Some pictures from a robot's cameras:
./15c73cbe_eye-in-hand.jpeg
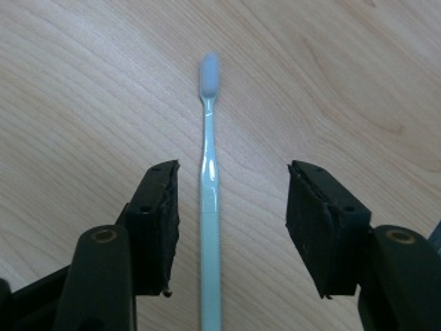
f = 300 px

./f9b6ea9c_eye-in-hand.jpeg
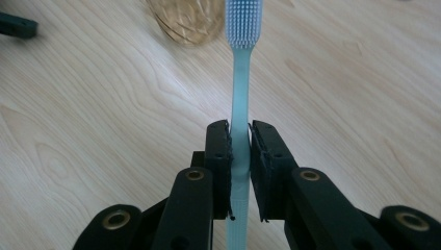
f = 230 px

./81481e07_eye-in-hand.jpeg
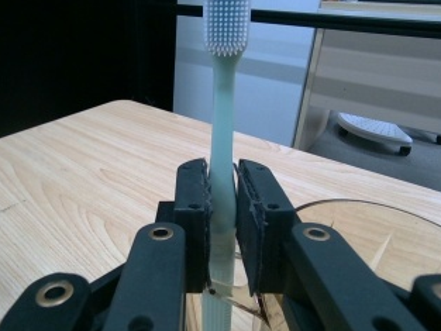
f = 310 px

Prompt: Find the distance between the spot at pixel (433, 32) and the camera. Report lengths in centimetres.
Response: 88.1

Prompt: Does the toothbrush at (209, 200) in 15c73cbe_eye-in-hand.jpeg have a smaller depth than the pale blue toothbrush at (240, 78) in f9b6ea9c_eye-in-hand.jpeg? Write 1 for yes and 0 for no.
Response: 0

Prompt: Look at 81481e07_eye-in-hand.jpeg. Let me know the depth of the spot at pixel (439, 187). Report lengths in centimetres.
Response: 157.6

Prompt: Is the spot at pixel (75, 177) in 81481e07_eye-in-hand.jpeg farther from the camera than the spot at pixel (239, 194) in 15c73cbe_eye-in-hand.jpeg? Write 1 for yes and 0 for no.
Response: 1

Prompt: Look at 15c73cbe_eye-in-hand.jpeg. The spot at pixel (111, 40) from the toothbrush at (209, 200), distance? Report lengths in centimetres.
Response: 12.3

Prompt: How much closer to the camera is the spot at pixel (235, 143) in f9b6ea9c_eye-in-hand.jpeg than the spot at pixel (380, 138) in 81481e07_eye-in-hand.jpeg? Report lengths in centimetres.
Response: 177.2

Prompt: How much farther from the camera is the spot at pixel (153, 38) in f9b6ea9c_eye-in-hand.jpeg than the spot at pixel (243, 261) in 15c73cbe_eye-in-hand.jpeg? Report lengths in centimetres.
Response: 3.8

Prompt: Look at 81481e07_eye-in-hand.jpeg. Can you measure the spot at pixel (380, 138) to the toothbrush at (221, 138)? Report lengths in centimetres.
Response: 201.0

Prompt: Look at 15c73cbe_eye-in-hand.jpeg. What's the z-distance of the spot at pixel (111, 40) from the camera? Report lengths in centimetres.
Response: 19.3

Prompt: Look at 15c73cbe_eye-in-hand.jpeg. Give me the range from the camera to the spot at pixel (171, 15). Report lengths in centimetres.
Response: 20.1

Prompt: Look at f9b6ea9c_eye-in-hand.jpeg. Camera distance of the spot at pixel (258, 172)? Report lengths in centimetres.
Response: 8.7

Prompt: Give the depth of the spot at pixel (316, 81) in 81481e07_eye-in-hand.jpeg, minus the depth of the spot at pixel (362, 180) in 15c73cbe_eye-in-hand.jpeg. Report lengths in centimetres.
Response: 121.7

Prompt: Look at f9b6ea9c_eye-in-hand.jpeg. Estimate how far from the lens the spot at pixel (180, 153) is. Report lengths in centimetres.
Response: 20.8

